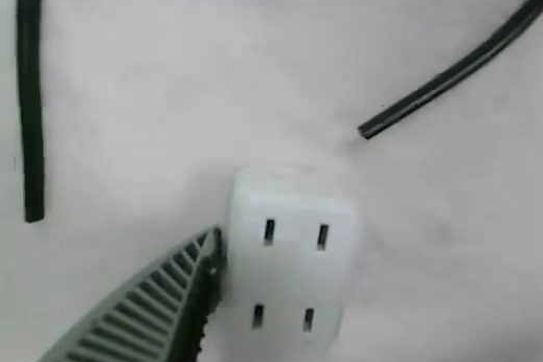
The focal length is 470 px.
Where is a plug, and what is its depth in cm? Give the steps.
Location: (295, 229)
Endpoints: (227, 271), (348, 279)
Apparent span = √((348 - 227)² + (279 - 271)²) = 121 px
Actual span ≈ 2.9 cm
Distance from the camera = focal length × actual span / apparent span = 470 × 2.9 / 121 = 11.3 cm
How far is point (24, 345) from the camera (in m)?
0.141
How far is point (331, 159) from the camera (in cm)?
11.2
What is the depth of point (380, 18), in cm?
9.8
